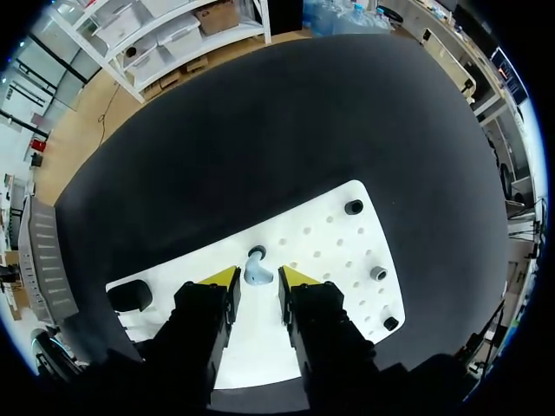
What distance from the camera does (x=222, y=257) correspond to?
13.5 cm

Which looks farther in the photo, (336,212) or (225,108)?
(225,108)

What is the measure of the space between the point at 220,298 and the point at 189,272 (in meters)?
0.076

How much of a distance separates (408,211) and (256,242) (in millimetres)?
142

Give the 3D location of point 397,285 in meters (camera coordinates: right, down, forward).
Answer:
(0.117, 0.075, 0.120)

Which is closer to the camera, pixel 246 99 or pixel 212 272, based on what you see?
pixel 212 272

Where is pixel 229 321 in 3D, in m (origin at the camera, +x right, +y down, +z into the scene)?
(-0.018, 0.060, 0.076)

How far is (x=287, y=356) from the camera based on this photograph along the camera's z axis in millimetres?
119

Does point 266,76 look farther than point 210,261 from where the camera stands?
Yes

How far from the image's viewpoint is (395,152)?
0.466 feet

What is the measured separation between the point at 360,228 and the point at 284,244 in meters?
0.061

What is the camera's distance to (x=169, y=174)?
0.511ft

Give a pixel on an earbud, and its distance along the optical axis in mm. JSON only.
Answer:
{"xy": [256, 269], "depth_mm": 95}

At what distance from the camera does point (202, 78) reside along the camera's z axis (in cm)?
17.0

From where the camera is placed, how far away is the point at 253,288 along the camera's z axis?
13.0 centimetres

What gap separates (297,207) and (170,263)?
0.118m

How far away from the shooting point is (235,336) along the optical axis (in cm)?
12.5

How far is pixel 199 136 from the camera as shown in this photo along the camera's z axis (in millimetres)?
158
